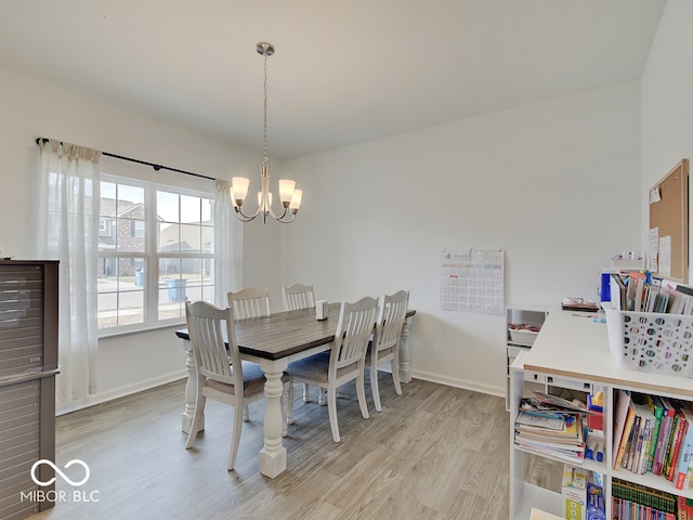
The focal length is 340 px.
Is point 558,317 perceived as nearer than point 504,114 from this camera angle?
Yes

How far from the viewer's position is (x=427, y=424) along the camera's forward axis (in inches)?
103

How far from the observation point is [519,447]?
1.29 meters

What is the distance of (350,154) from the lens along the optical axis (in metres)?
4.09

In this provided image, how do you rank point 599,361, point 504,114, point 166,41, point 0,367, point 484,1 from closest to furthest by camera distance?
point 599,361, point 0,367, point 484,1, point 166,41, point 504,114

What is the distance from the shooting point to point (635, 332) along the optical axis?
1.12 meters

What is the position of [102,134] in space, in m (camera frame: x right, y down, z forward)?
(-2.10, -1.07, 2.95)

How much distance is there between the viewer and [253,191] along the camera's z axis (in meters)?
4.32

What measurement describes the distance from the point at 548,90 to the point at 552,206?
93cm

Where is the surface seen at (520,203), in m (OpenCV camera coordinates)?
(1.55, -0.51, 3.06)

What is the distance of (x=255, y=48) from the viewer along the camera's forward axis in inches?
87.2

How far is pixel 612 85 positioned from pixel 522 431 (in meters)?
2.81

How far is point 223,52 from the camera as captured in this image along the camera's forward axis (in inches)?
88.9

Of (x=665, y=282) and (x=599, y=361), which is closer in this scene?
(x=599, y=361)

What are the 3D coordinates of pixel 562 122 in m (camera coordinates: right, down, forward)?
(1.80, -1.14, 2.87)

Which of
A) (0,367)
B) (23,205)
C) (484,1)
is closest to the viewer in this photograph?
(0,367)

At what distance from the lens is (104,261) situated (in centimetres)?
304

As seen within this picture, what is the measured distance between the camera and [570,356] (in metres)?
1.29

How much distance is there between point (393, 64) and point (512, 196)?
157 centimetres

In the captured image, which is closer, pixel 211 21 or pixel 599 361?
pixel 599 361

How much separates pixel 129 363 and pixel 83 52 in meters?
2.50

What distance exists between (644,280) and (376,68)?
2070 millimetres

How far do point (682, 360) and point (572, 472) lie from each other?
608mm
